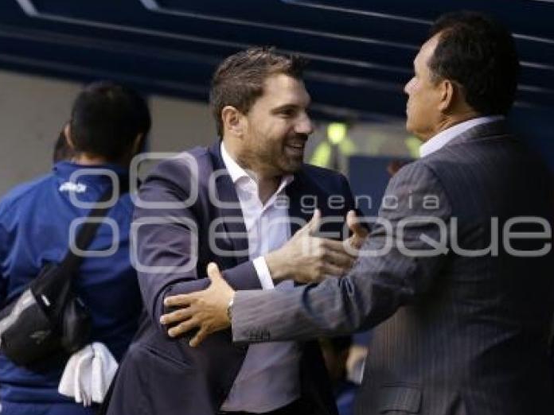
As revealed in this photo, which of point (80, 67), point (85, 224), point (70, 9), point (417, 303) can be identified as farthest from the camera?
point (80, 67)

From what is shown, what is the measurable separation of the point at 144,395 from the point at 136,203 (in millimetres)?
488

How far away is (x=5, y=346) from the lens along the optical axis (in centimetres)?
1100

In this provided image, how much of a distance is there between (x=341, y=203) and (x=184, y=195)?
2.12ft

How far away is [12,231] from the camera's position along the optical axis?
1113 centimetres

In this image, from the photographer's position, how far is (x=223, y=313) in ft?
27.6

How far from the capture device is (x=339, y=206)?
31.3 feet

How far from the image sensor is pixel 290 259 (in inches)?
333

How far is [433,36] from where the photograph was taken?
8278 millimetres

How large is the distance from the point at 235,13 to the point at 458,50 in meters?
4.82

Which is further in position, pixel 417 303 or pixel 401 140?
pixel 401 140

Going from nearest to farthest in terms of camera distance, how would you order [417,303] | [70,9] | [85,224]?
1. [417,303]
2. [85,224]
3. [70,9]

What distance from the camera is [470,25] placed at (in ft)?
26.8

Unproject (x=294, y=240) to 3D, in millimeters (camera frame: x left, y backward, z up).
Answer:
(-40, -8470, -77)

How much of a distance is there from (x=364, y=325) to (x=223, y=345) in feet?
3.17

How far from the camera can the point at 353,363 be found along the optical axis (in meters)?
19.2

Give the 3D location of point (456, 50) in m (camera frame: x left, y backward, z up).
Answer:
(-0.40, -8.16, 0.35)

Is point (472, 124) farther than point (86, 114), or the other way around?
point (86, 114)

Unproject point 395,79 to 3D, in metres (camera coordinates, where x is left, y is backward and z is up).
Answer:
(-0.49, -15.11, 0.53)

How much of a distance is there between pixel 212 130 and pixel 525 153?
10.2 metres

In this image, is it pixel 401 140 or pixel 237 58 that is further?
pixel 401 140

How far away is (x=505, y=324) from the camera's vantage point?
8069 mm

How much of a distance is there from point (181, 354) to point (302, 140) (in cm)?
66
